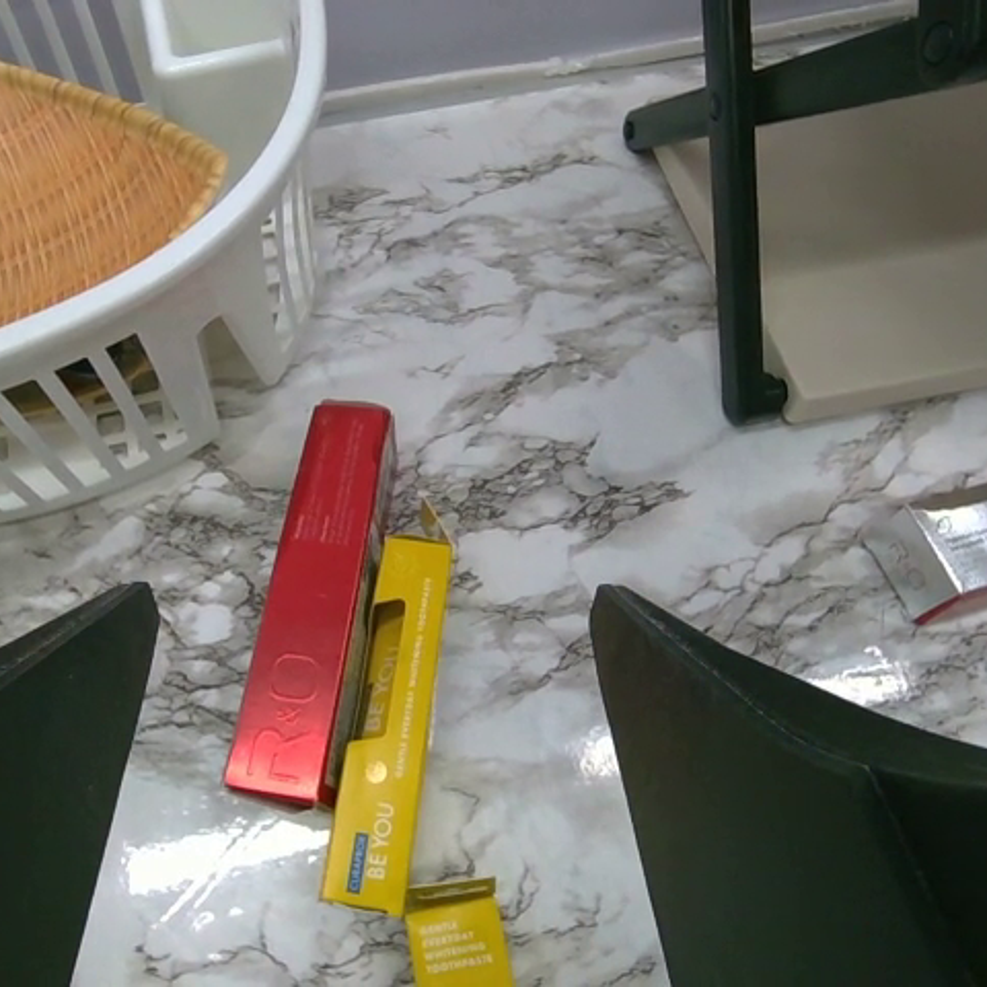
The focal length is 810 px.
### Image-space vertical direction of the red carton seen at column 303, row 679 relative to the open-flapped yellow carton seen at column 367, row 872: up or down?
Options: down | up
up

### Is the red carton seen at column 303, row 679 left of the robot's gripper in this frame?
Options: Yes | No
Yes

